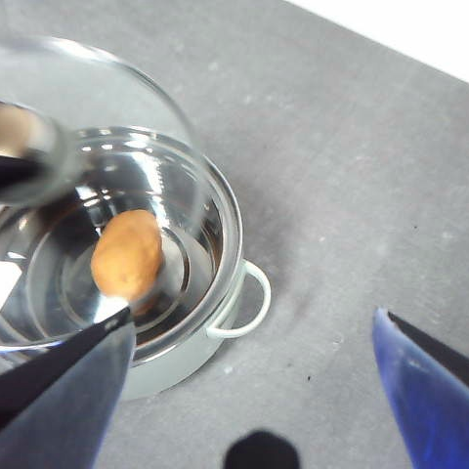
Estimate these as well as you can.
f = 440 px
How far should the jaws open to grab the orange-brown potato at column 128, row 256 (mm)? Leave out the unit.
64
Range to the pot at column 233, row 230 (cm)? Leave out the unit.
39.2
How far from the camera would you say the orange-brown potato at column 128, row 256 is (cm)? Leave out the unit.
40.4
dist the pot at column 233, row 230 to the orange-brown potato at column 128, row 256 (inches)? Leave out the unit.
3.9
